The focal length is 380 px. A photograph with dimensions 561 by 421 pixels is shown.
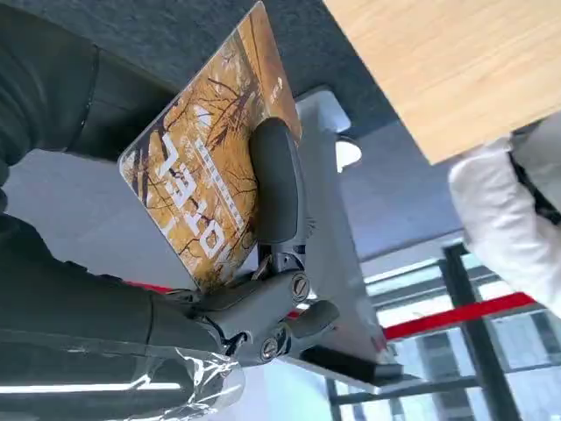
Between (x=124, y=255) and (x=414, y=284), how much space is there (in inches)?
92.08

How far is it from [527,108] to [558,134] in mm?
278

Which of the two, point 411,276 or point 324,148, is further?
point 411,276

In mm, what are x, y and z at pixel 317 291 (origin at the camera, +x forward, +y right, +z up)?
(1170, 114, -250)

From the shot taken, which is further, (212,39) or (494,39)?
(212,39)

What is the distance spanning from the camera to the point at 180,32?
3.648ft

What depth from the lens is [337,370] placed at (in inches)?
37.37

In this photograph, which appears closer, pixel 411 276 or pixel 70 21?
pixel 70 21

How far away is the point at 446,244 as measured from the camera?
3.04 meters

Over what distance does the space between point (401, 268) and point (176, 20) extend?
267.1 centimetres

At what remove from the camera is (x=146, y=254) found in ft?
7.55

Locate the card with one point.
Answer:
(207, 167)

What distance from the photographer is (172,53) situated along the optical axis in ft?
3.85

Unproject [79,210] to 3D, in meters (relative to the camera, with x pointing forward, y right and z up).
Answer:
(1.764, -0.952, 0.002)

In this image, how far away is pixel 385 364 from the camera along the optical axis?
1.04m

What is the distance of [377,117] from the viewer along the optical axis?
1581mm

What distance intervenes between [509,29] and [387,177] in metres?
1.67

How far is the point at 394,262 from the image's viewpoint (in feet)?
10.33
